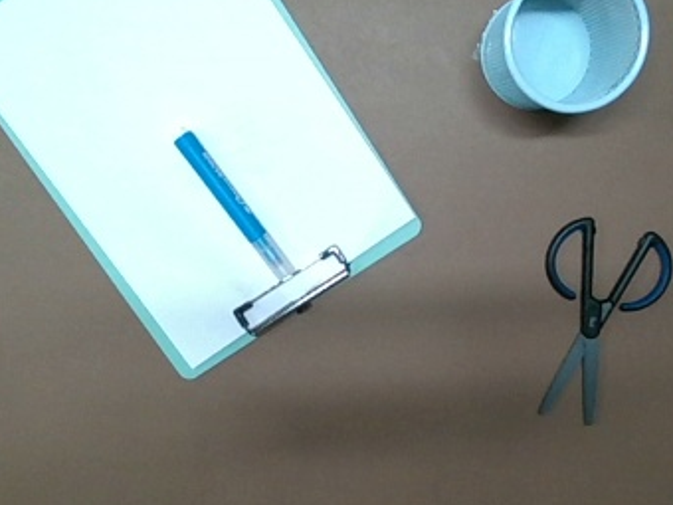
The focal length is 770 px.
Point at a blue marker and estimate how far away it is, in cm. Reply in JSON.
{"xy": [192, 149], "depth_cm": 55.6}
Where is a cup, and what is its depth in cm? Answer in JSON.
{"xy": [567, 44], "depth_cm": 55.0}
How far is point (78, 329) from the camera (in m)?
0.595
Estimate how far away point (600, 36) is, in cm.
52.2
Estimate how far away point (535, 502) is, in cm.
62.9
